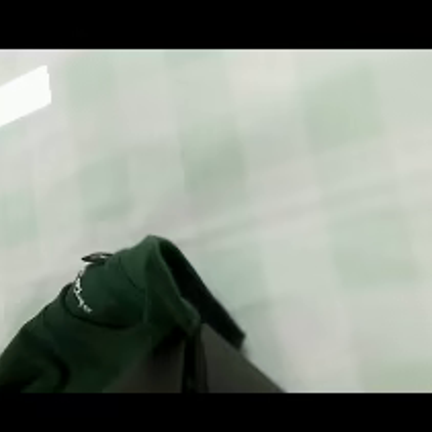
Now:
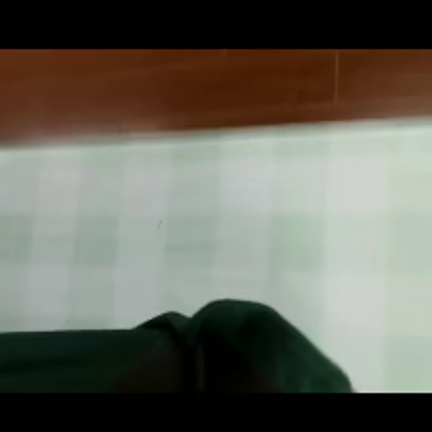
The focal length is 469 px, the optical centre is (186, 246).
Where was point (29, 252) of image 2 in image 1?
out of view
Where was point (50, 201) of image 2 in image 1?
out of view
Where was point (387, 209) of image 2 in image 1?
out of view
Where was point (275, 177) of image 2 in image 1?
out of view
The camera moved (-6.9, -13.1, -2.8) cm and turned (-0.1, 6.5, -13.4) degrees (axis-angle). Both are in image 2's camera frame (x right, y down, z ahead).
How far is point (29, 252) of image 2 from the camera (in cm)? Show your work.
Same point in image 1: out of view, so can't triangulate
Estimated depth ≈ 39.3 cm
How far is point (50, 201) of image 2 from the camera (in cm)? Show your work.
Same point in image 1: out of view, so can't triangulate
Estimated depth ≈ 39.6 cm
